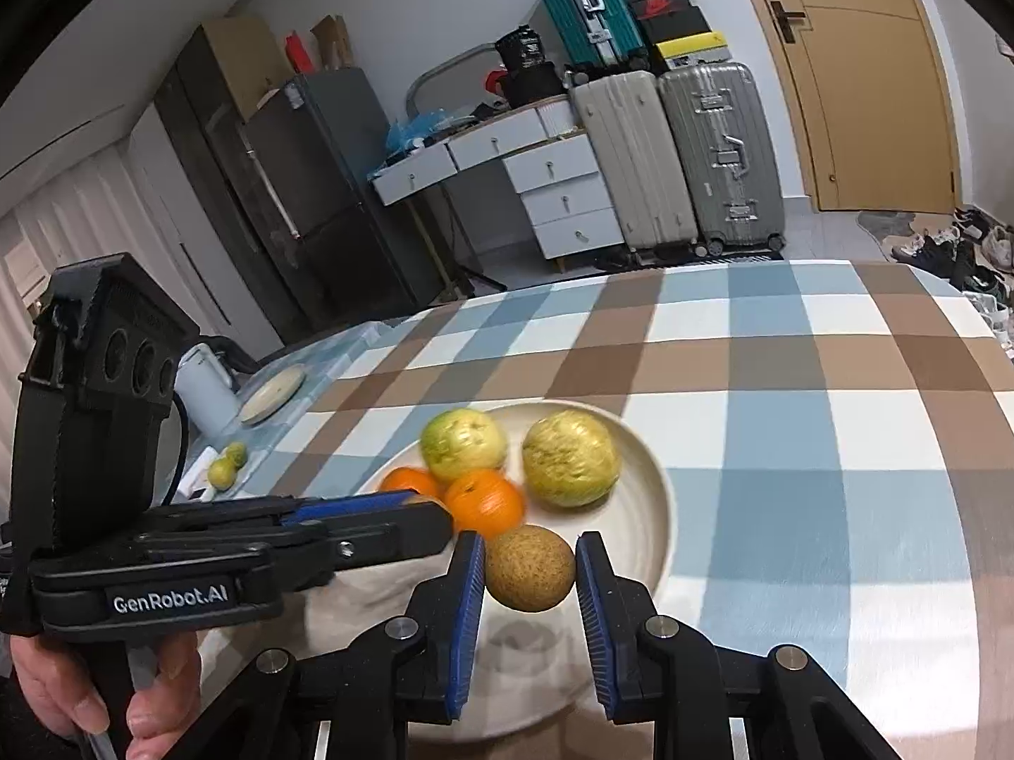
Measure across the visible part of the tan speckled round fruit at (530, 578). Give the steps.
Actual span ≈ 2.6 cm
Edges: (527, 524), (532, 613)
Apparent span = √((532 − 527)² + (613 − 524)²) = 89 px
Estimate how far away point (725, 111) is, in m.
1.04
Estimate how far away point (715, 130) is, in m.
1.10
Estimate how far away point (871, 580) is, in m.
0.13
